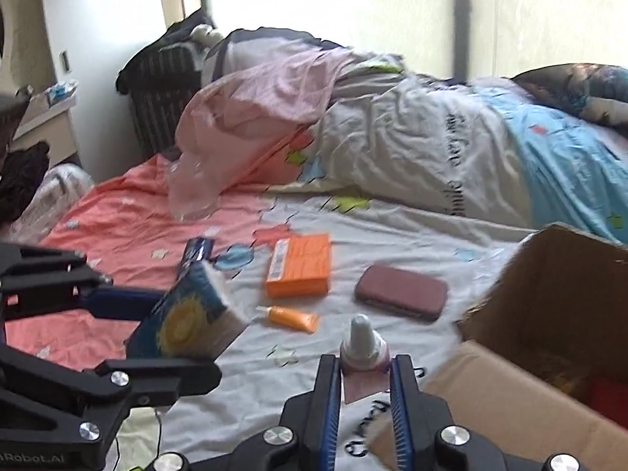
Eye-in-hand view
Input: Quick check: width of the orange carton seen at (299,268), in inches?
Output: 3.1 in
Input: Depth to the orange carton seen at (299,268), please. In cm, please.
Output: 43.8 cm
